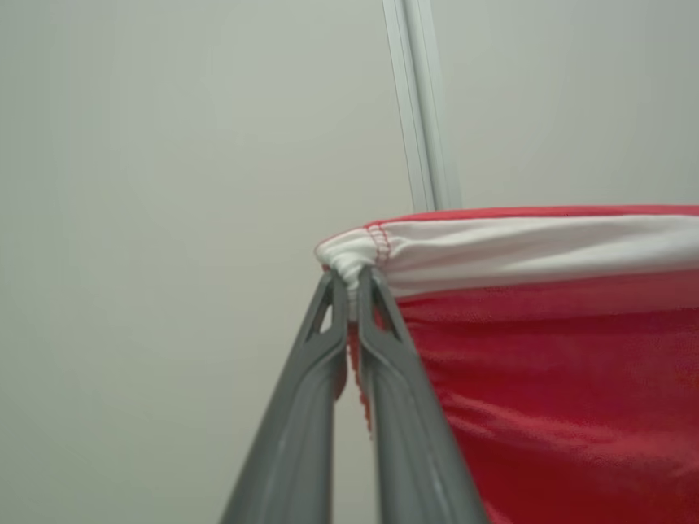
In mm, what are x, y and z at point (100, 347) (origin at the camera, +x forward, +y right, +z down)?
(459, -283, 98)

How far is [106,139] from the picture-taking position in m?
0.49

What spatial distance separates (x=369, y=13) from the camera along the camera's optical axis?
1.853 ft

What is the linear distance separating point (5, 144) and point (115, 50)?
17.5 cm

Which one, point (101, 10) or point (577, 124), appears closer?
point (101, 10)

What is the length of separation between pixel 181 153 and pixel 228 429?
0.34 metres

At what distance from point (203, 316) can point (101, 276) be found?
0.411ft

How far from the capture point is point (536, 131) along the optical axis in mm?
577

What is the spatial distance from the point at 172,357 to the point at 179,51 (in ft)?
1.28

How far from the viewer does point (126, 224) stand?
1.576ft

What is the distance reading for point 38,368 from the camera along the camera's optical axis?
17.26 inches

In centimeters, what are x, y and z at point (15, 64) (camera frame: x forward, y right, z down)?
(48.2, -41.5, -24.5)

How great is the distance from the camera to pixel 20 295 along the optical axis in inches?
17.60

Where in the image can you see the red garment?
[613,380]

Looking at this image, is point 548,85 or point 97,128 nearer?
point 97,128

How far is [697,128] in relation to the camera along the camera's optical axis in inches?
22.72

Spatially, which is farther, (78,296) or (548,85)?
(548,85)

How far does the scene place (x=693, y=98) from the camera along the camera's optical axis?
0.56 meters
